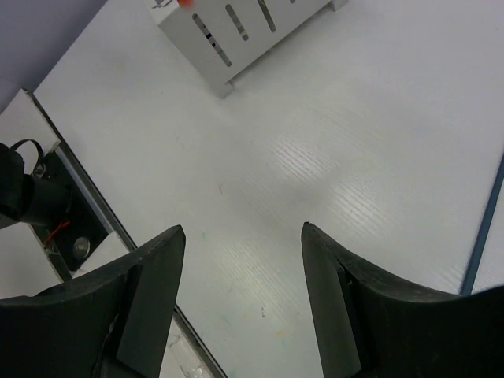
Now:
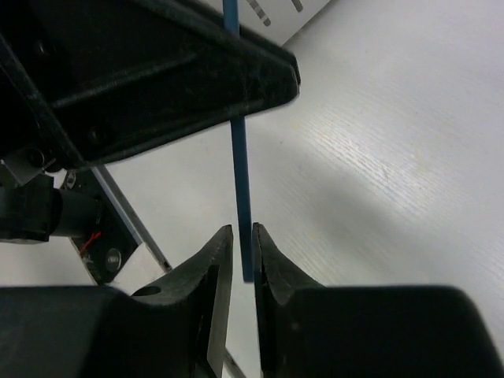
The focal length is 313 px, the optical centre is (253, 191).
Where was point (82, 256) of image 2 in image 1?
[45, 247]
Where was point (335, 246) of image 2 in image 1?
[295, 229]
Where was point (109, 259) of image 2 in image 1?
[77, 247]
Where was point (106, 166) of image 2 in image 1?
[77, 157]
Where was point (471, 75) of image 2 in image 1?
[405, 94]
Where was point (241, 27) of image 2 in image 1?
moved
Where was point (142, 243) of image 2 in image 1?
[113, 232]
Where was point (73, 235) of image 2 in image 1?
[40, 223]
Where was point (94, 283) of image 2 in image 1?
[57, 273]
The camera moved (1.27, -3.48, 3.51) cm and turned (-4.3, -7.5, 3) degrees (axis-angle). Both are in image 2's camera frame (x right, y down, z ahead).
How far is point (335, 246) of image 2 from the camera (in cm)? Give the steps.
In image 1: (295, 229)
Lens distortion: small
With the camera's turn undone = (295, 229) rotated by (4.3, 7.5, -3) degrees = (339, 203)
Parallax in y = 203 - 246 = -43 px
Pixels from centre = 203 - 191 = 12 px
Depth = (focal length · move down - pixels from centre · move ahead) / parallax = (313 · (-3.48) - 12 · 3.51) / (-43) = (-1089.24 - 42.12) / (-43) = -1131.36 / (-43) = 26.3 cm
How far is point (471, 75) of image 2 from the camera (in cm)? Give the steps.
In image 1: (405, 94)
Lens distortion: small
With the camera's turn undone = (405, 94) rotated by (4.3, 7.5, -3) degrees = (458, 49)
Parallax in y = 49 - 75 = -26 px
Pixels from centre = 49 - 191 = -142 px
Depth = (focal length · move down - pixels from centre · move ahead) / parallax = (313 · (-3.48) - (-142) · 3.51) / (-26) = (-1089.24 - (-498.42)) / (-26) = -590.82 / (-26) = 22.7 cm
